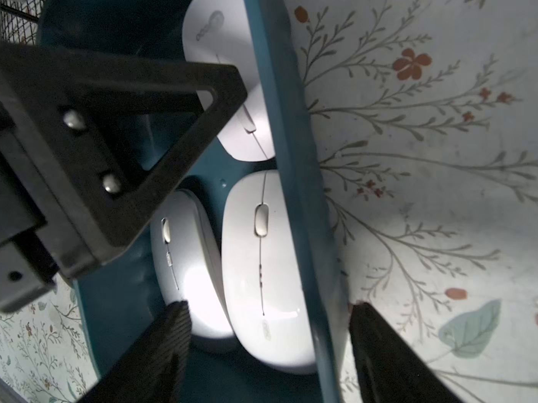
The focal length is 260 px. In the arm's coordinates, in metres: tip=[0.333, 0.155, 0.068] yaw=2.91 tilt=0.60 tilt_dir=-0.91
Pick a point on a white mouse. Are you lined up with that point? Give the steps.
White mouse: at (264, 293)
Spot straight below the gripper: (324, 252)
Error right in the picture ≈ -0.023 m
Error up in the picture ≈ -0.016 m
Picture right, in the arm's axes = (cos(yaw), sin(yaw)) = (cos(2.91), sin(2.91)) = (-0.973, 0.230)
Picture up, in the arm's axes = (-sin(yaw), cos(yaw)) = (-0.230, -0.973)
Move = error right × picture right + error up × picture up = -0.023 × (-0.973, 0.230) + (-0.016) × (-0.230, -0.973) = (0.026, 0.010) m
New position = tip + move = (0.333, 0.155) + (0.026, 0.010) = (0.359, 0.165) m
Length of the move = √(0.026² + 0.010²) = 0.028 m
Lined up (within 0.02 m)? 0.028 ≥ 0.02, so no
